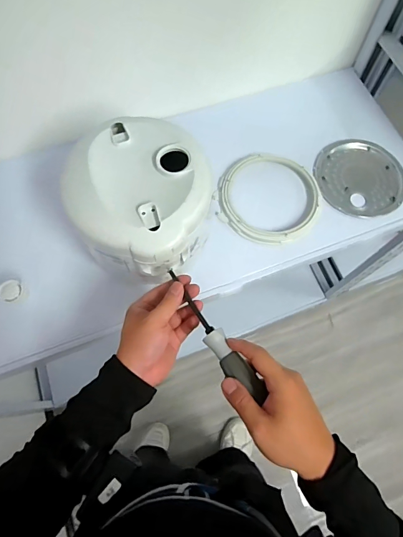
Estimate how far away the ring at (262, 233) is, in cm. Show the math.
Endpoints: (217, 198), (320, 198)
Real size: about 20.2 cm
Size in the image = 320 - 217 = 103 px
Focal length: about 350 px
Distance from the camera = focal length * real size / size in the image = 350 * 20.2 / 103 = 68.6 cm
